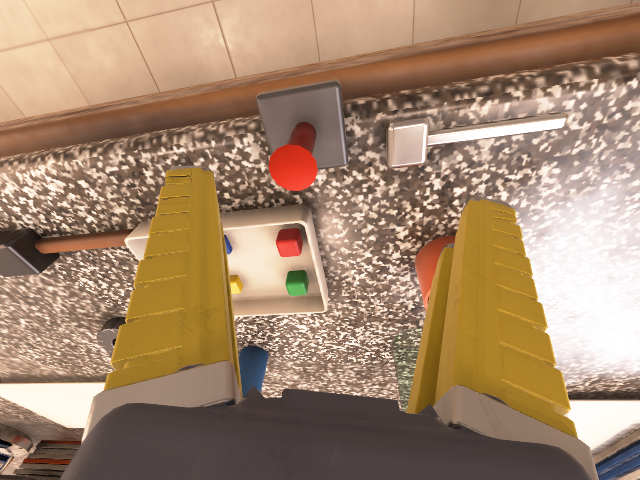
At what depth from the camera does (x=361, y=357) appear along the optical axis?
425mm

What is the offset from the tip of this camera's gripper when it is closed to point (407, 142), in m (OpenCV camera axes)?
(0.056, -0.059, 0.053)

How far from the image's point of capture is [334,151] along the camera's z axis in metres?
0.206

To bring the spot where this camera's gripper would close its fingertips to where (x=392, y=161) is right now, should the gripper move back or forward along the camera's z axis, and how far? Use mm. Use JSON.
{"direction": "forward", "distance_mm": 63}

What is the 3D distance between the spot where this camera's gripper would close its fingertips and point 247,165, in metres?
0.124

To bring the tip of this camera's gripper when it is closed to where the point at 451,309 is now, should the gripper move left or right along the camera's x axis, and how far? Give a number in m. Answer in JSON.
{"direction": "right", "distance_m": 0.033}

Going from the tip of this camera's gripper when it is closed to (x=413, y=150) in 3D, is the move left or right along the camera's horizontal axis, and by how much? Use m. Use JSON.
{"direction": "right", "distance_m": 0.061}

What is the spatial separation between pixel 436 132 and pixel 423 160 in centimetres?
2.1

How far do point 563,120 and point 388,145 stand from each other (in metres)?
0.120

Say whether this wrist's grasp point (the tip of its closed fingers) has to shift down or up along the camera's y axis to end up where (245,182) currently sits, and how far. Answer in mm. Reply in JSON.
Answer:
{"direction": "up", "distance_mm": 39}

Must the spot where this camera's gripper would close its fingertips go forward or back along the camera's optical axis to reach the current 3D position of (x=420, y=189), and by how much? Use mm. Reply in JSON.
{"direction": "forward", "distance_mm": 92}

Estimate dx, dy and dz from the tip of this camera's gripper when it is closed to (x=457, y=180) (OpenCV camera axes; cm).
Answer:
(10.8, -3.8, 8.4)

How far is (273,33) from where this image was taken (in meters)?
0.866

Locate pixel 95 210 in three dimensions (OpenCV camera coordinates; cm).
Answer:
(-22.8, -3.0, 27.5)

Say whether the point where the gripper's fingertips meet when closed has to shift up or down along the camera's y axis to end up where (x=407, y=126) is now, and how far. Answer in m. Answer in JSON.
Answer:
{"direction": "up", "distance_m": 0.068}

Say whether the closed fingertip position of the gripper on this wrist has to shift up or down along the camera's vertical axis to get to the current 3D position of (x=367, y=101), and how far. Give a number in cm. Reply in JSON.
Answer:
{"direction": "up", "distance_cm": 9.3}

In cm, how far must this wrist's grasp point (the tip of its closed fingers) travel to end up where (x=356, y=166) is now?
9.8

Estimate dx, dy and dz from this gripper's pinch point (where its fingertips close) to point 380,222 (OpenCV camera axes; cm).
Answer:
(5.0, -0.4, 11.6)

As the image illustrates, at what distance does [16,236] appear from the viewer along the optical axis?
281mm
